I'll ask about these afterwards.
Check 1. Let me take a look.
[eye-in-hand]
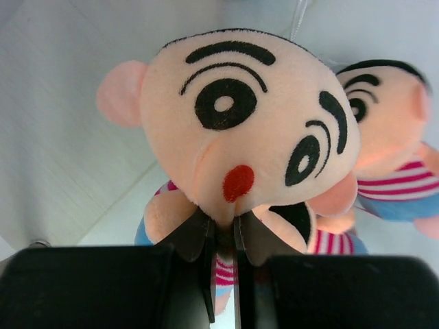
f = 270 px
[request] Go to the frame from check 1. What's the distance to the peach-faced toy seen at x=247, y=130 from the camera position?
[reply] It's roughly 10.1 centimetres from the lens.
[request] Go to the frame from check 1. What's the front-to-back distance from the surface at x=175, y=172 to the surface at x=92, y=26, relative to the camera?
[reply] Around 14.8 centimetres, I think.
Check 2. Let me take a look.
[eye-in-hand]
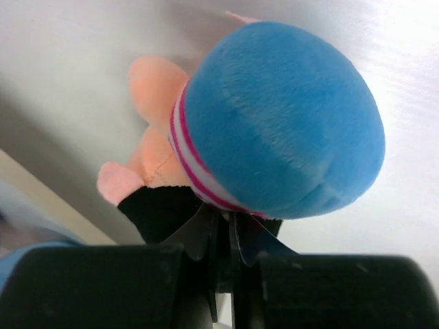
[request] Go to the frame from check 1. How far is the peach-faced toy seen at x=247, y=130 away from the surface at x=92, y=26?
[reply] ~24.0 centimetres
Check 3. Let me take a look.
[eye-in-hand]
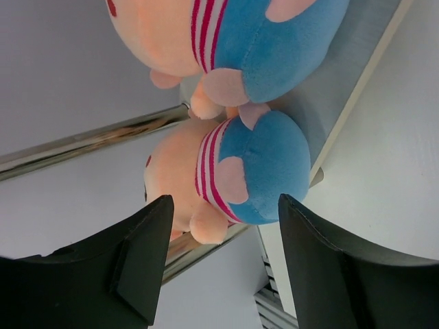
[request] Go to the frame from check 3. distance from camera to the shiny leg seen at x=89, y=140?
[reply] It's roughly 27.5 centimetres from the lens.
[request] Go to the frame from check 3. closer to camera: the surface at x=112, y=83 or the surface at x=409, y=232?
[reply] It looks like the surface at x=409, y=232 is nearer.
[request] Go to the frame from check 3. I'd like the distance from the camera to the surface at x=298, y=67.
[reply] The surface at x=298, y=67 sits about 13.8 centimetres away.
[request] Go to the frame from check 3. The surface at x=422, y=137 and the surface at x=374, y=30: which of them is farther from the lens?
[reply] Looks like the surface at x=422, y=137.
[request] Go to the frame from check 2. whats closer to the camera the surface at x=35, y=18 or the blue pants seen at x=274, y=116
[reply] the blue pants seen at x=274, y=116
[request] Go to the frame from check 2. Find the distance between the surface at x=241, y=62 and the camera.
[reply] I'd say 8.5 centimetres.
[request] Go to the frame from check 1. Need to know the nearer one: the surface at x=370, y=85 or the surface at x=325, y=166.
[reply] The surface at x=325, y=166, it seems.
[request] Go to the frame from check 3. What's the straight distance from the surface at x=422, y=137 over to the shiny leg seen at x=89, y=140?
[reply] They're about 30.0 centimetres apart.
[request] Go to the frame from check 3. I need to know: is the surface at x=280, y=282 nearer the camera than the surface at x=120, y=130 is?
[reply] No.
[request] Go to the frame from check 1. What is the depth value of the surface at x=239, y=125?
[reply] Roughly 10.1 centimetres from the viewpoint.
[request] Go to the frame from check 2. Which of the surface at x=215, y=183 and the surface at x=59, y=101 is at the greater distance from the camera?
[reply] the surface at x=59, y=101
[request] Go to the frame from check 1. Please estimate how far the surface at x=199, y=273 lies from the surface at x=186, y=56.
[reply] Around 8.0 centimetres, point to point.
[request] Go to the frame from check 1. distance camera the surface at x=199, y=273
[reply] Roughly 7.1 centimetres from the viewpoint.
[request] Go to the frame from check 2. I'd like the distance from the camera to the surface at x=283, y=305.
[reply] The depth is 3.0 centimetres.
